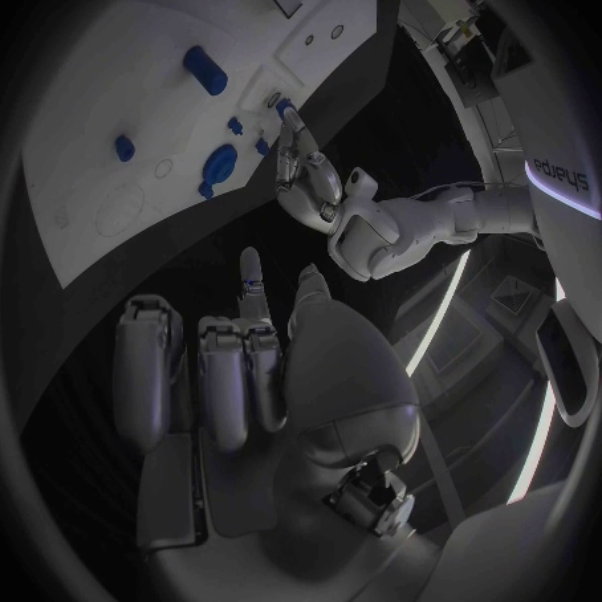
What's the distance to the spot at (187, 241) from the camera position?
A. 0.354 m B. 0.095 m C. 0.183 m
A

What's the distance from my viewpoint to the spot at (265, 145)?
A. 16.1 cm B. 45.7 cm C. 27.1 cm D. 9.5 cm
C

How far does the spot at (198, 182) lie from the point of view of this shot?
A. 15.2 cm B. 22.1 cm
B

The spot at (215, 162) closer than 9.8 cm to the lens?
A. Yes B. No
B

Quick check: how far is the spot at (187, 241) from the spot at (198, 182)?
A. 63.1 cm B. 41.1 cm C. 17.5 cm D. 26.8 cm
C

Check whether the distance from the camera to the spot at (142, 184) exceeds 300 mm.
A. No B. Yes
A

